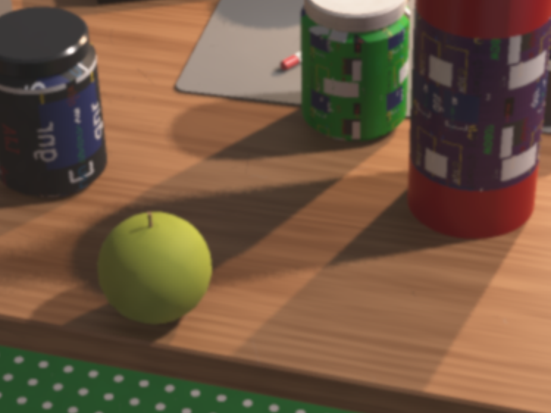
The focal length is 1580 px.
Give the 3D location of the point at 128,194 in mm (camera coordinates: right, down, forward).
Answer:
(-103, -8, 1106)

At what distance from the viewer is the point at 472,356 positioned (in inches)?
37.94

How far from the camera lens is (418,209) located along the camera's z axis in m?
1.070

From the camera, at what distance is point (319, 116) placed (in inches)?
44.88

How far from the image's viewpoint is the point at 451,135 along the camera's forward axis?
101.2 centimetres

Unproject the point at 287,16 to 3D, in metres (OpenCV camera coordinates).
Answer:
(0.010, -0.154, 1.292)

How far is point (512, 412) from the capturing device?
0.927 metres

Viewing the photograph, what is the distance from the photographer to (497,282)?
101.9 cm

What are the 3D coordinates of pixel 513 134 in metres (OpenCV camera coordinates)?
(0.153, -0.046, 1.011)

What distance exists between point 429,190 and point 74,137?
243 millimetres

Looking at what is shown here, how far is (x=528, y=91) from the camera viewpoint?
3.271 feet

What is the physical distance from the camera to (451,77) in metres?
0.987

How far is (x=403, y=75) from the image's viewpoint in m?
1.131
